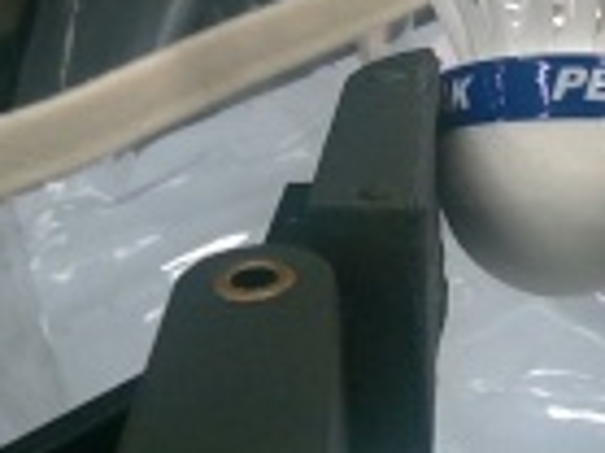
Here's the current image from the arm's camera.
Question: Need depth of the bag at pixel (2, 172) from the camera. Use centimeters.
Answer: approximately 13.5cm

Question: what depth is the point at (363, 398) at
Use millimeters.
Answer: approximately 82mm

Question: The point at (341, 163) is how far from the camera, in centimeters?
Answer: approximately 8.5cm

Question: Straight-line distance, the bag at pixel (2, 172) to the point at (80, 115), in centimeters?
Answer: approximately 1.2cm

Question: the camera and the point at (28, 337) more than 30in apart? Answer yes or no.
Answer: no

